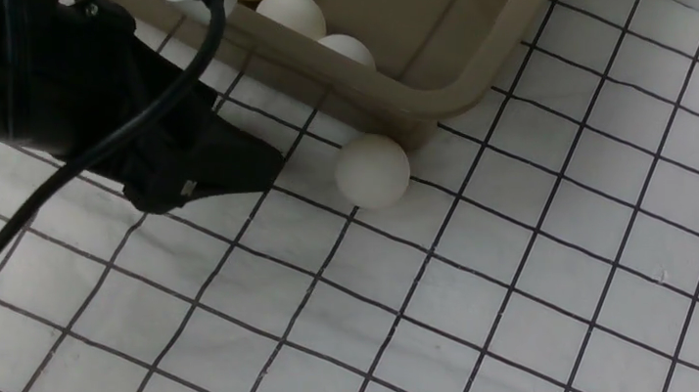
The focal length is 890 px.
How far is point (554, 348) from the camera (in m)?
0.475
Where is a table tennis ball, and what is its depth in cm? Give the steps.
Pixel: (374, 168)
Edges: (336, 172), (409, 172)
Span in pixels = 409 − 336 = 73 px
Physical span ≈ 4.0 cm
Depth = focal length × physical span / span in pixels = 890 × 4.0 / 73 = 48.8 cm
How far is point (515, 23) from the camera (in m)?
0.444
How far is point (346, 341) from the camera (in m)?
0.460
